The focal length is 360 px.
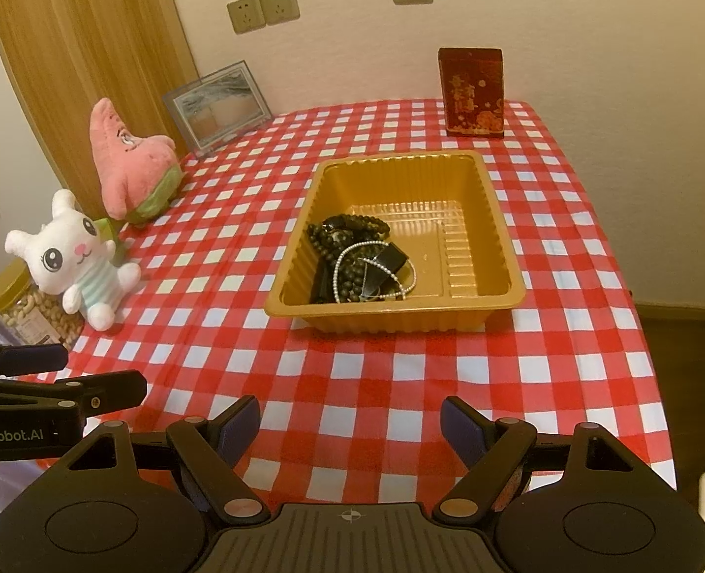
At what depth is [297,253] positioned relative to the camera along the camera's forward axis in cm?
34.8

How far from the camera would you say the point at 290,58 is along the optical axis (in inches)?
29.29

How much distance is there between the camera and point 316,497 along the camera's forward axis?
23.7 cm

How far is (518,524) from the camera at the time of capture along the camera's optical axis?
1.85 inches

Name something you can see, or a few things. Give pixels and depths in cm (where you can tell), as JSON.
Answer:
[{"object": "tray", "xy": [494, 288]}, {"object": "beads", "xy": [352, 261], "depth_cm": 36.2}]

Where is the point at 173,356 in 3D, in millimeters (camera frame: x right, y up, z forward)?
(-193, -73, 360)

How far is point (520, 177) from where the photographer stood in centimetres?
48.6

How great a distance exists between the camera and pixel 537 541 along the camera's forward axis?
42mm

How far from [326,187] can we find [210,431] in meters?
0.40

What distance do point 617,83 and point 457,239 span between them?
2.241 feet

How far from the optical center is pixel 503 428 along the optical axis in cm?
9.1

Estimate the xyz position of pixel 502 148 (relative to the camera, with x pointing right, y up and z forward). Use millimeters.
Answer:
(249, 235, 553)

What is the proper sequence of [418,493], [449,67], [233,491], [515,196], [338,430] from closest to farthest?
[233,491] < [418,493] < [338,430] < [515,196] < [449,67]

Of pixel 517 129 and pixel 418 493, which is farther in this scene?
pixel 517 129

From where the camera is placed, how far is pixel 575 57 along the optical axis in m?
0.59

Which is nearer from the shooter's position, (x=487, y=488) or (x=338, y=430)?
(x=487, y=488)

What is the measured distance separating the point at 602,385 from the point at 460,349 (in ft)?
0.44

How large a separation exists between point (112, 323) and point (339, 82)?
70.6 centimetres
